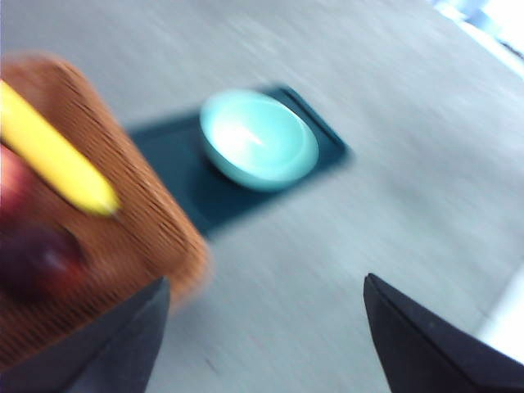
What's the camera's distance to the black tray at column 211, row 200?
16.0 inches.
My fingers vs the black tray at column 211, row 200: how far apart, left to right?
2.5 inches to the left.
